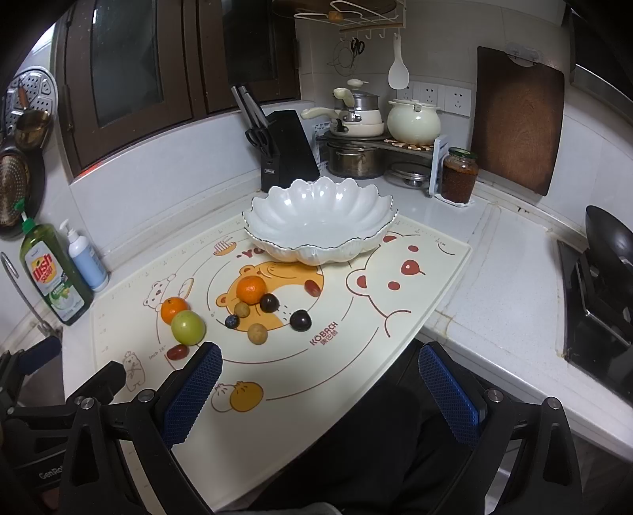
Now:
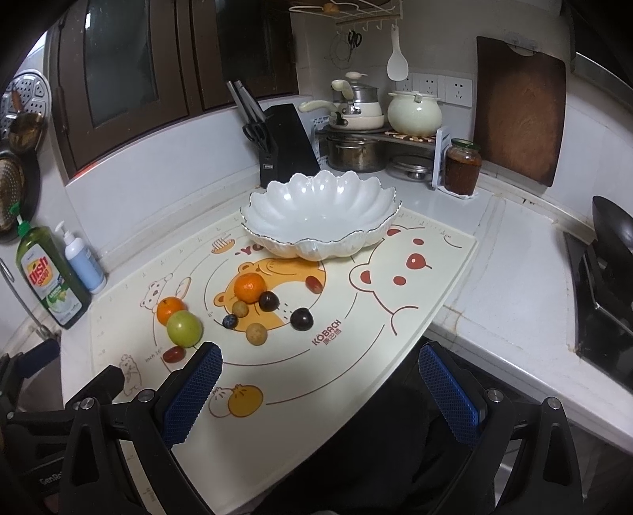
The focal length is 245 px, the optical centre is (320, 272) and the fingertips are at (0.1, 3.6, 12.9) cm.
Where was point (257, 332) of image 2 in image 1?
[258, 332]
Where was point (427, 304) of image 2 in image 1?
[419, 308]
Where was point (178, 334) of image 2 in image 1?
[182, 333]
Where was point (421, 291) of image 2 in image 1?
[414, 296]
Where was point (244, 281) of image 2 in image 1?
[246, 283]
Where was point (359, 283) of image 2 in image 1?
[356, 287]
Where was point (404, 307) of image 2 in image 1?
[398, 311]
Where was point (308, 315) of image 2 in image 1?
[307, 317]
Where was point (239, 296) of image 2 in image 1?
[241, 297]
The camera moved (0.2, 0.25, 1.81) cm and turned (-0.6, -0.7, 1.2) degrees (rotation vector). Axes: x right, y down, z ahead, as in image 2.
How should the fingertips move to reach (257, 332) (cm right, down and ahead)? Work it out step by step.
In image 1: (258, 332)
Lens distortion: small
Without the rotation = (258, 332) rotated by (0.6, 0.7, -1.2) degrees = (263, 330)
Disparity in x = 263 - 257 = 6 px, too small to triangulate
Depth ≈ 27.8 cm
Right of the camera ≈ -7.5 cm
Down from the camera ≈ 7.1 cm
Offset = (right, down, depth) - fingertips = (-7.5, 7.1, 27.8) - (0.1, 3.6, 12.9) = (-7.6, 3.5, 14.9) cm
If I closed now, would that point be between the fingertips? no
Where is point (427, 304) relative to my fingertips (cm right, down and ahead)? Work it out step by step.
In image 1: (419, 308)
Lens distortion: small
Without the rotation = (419, 308) rotated by (0.6, 0.7, -1.2) degrees = (423, 303)
Disparity in x = 423 - 427 = -4 px, too small to triangulate
Depth ≈ 31.1 cm
Right of the camera ≈ 14.7 cm
Down from the camera ≈ 4.3 cm
Offset = (right, down, depth) - fingertips = (14.7, 4.3, 31.1) - (0.1, 3.6, 12.9) = (14.6, 0.7, 18.2) cm
If I closed now, would that point be between the fingertips? no
